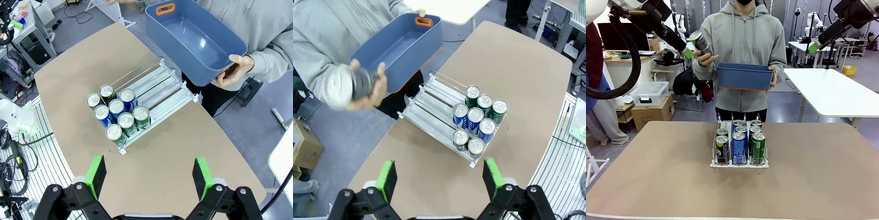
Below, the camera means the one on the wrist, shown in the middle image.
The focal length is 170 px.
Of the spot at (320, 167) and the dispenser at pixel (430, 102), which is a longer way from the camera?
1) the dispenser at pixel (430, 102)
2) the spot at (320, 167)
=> 2) the spot at (320, 167)
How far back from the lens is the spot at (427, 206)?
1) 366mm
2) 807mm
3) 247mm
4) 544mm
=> 4) 544mm
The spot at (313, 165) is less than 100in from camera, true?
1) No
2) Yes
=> 2) Yes
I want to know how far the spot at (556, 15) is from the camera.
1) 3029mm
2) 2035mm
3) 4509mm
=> 2) 2035mm
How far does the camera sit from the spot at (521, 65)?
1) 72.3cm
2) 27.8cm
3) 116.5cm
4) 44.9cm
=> 1) 72.3cm
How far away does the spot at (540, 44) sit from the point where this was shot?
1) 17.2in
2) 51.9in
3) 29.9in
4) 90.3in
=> 3) 29.9in
